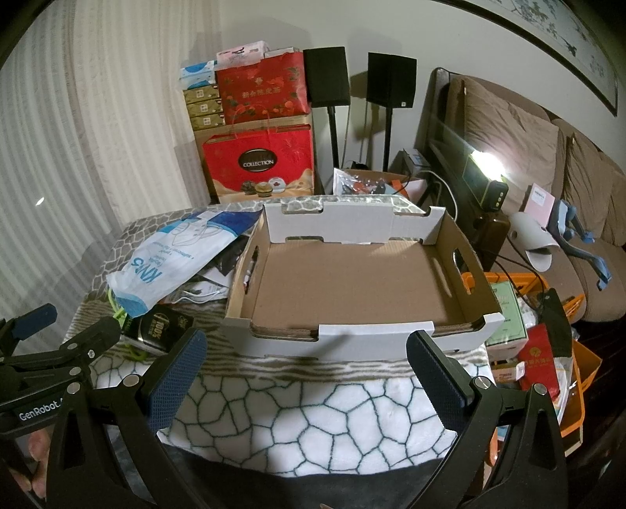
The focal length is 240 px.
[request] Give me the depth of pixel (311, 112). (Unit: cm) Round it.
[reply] It's about 67 cm away.
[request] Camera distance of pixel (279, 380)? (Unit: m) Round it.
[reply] I'd say 0.20 m.
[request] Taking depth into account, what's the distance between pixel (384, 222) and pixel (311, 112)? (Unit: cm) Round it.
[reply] About 57 cm.
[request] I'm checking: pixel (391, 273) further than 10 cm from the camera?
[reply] Yep
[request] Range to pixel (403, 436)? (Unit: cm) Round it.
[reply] It's about 15 cm away.
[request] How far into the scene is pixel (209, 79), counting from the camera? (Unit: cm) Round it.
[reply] It's roughly 56 cm from the lens.
